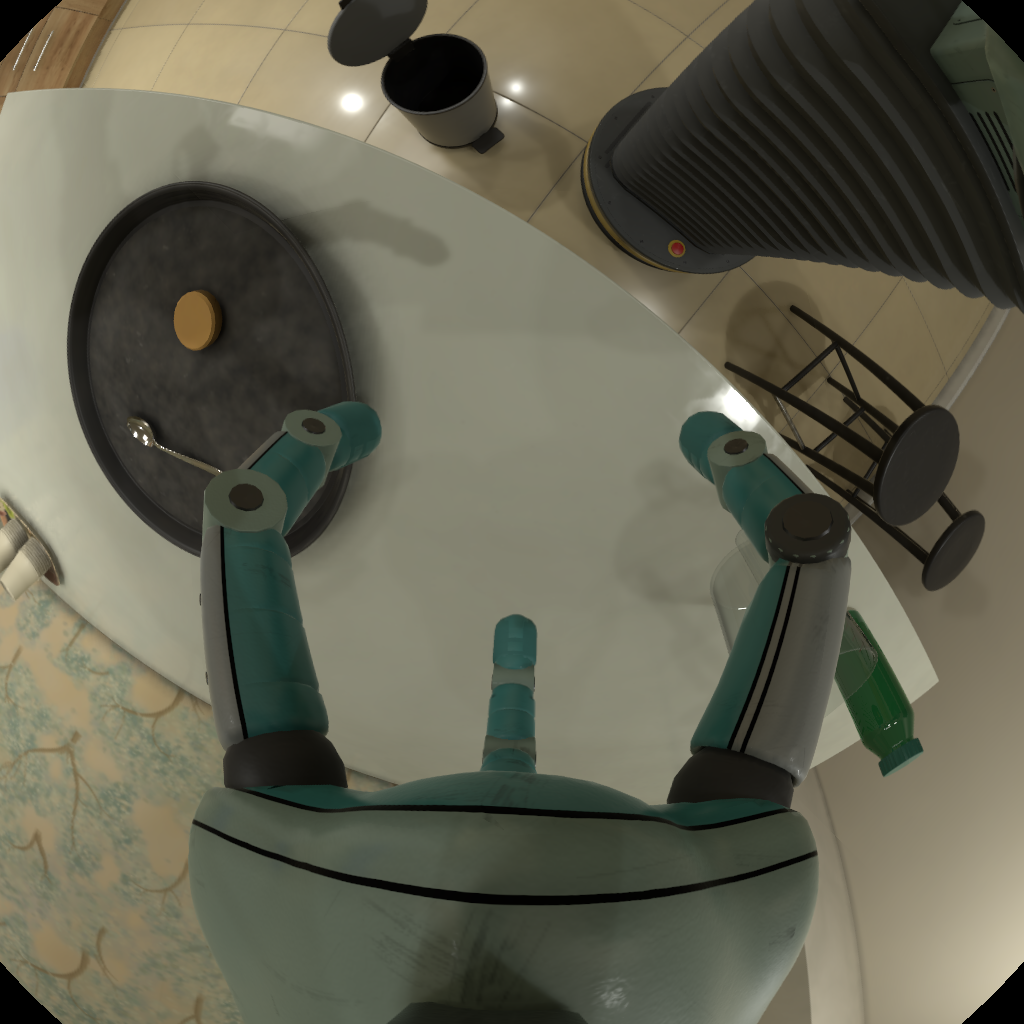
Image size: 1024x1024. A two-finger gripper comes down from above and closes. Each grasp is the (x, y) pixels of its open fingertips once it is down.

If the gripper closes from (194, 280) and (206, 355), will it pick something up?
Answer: Yes

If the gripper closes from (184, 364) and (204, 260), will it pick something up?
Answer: Yes

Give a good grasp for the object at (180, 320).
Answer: [[193, 277], [209, 358]]

